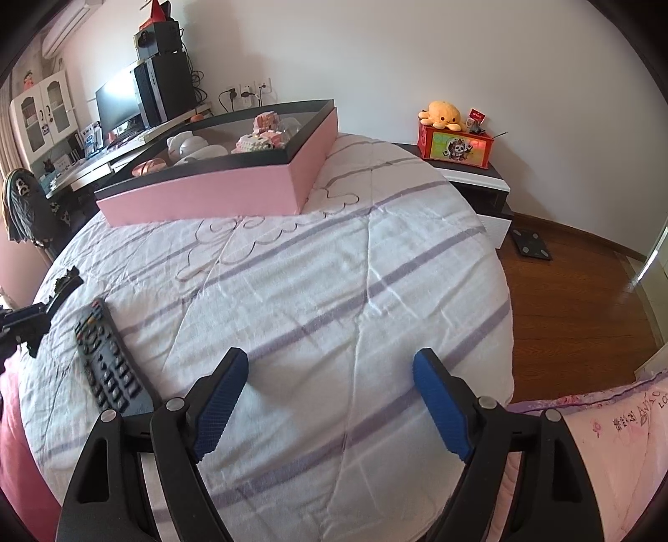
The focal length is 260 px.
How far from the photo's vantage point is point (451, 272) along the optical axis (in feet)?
0.49

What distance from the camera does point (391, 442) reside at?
92 millimetres

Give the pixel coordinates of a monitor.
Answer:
[121,99]

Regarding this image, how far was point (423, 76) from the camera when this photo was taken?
841mm

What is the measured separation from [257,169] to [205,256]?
78mm

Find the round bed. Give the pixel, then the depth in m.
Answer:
(334, 271), 0.159 m

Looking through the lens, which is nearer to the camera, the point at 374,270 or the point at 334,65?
the point at 374,270

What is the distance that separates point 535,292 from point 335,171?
1.23m

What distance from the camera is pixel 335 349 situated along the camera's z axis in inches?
4.90

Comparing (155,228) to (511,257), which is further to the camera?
(511,257)

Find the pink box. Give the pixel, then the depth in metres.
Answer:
[217, 192], 0.200 metres

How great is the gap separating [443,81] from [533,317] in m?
1.17

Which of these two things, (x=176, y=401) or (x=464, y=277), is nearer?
(x=176, y=401)

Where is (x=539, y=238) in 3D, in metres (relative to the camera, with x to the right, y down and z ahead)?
(1.311, -0.293, 1.185)

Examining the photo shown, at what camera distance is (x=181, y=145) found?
11.68 inches

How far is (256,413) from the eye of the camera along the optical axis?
10.5cm

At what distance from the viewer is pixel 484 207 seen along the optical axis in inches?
37.11

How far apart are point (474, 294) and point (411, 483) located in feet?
0.37

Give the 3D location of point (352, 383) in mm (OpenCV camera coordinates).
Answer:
(11, 45, 112)

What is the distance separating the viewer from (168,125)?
82.6 cm
